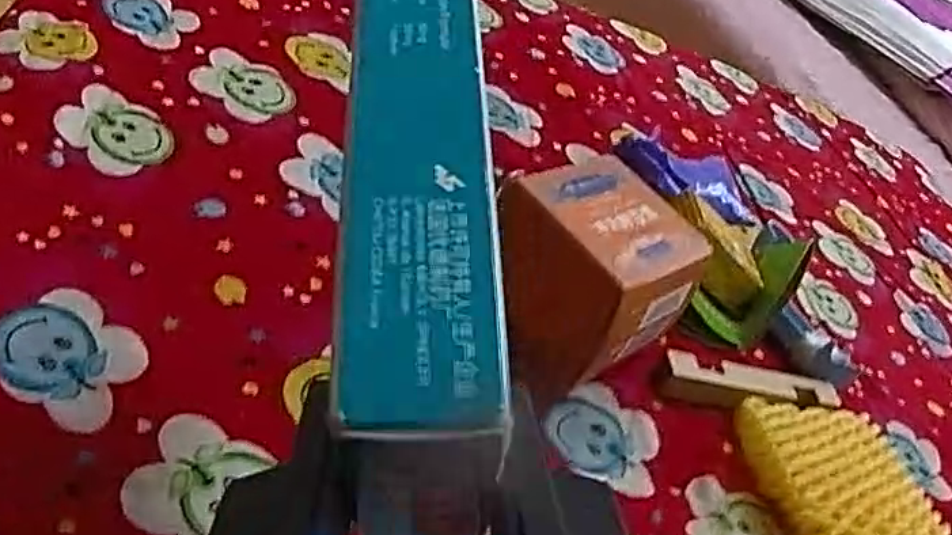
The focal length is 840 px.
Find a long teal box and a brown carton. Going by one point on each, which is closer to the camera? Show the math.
Long teal box: at (420, 315), depth ≈ 9.4 cm
Brown carton: at (600, 260), depth ≈ 21.4 cm
Comparison: 9.4 < 21.4
Answer: long teal box
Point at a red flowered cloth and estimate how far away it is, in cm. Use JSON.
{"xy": [80, 322], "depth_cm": 19.0}
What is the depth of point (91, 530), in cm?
15.2
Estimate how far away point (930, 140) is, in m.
0.97
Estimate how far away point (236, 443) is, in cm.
18.3
